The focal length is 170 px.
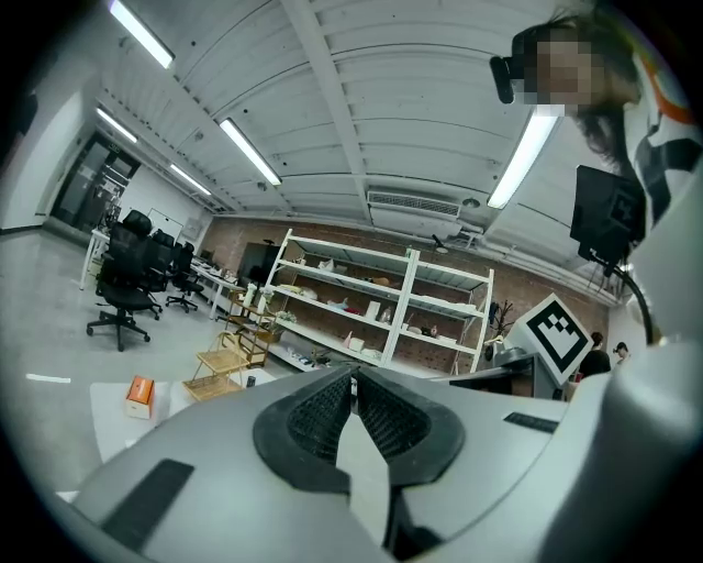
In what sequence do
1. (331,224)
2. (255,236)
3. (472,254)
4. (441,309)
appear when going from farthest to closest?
(255,236) → (331,224) → (472,254) → (441,309)

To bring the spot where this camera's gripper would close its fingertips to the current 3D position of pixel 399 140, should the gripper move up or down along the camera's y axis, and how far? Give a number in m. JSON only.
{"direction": "up", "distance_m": 1.633}

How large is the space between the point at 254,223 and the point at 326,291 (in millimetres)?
2873

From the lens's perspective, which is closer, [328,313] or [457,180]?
[457,180]

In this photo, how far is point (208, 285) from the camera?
139.19 inches

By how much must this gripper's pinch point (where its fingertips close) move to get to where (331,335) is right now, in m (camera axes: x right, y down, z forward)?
(-0.358, 0.725, 2.330)

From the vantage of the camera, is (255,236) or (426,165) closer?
(426,165)

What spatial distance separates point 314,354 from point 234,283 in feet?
7.18

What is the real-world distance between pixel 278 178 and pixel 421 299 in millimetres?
2585

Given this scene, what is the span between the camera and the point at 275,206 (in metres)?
3.65

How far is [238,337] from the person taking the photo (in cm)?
204.4

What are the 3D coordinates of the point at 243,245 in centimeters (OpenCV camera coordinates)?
(-276.8, -97.5, 363.6)

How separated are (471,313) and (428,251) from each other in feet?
4.17

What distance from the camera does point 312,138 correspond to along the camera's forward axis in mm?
1665

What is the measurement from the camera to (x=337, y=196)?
9.017 ft

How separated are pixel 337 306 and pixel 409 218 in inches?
62.62

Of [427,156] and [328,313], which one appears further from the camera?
[328,313]

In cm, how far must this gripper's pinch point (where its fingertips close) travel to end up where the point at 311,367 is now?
215.5

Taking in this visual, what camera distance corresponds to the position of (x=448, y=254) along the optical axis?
245.2 cm

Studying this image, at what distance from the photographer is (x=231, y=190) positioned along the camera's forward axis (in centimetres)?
333.4

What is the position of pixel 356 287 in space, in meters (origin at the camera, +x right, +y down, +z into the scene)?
(0.035, 0.044, 2.570)

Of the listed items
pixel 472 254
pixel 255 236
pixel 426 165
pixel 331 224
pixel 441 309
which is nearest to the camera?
pixel 426 165

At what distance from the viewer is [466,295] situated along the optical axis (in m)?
2.20

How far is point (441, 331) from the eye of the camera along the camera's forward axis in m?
2.19

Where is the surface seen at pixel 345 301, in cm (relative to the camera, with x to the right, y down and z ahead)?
(-12.6, 24.7, 236.6)

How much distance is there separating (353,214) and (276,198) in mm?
1673

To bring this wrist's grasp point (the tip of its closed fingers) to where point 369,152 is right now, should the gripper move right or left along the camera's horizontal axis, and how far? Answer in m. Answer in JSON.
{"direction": "right", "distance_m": 0.181}
